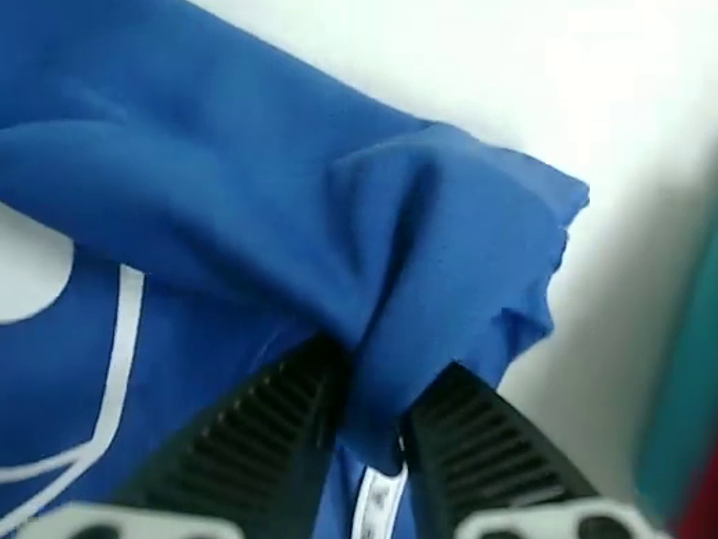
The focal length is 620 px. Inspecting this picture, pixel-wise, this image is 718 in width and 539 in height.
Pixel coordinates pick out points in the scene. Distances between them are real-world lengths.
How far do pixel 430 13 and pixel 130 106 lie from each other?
77 mm

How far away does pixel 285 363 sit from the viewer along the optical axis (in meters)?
0.12

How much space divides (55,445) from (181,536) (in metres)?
0.09

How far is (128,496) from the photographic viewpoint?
8.4 centimetres

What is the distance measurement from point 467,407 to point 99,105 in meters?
0.10

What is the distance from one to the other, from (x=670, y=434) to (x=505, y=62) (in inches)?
4.12

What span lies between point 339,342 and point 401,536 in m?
0.06

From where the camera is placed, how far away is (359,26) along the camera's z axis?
15.7 cm

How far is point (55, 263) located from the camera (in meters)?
0.15

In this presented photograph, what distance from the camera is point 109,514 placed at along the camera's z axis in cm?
7.8

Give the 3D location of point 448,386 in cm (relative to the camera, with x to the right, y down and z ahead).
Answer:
(1.6, 2.1, 11.4)

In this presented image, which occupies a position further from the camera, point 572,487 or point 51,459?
point 51,459

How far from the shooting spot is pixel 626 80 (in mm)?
160

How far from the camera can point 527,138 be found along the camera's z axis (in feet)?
0.53

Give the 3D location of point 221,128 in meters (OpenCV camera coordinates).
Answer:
(-0.031, -0.032, 0.143)

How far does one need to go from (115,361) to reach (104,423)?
0.01m

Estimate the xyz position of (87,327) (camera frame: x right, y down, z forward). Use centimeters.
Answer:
(-6.3, 1.3, 15.2)

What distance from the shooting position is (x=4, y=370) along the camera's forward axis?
15.2cm

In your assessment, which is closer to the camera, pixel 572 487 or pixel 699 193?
pixel 572 487

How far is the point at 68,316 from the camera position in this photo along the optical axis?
0.497ft
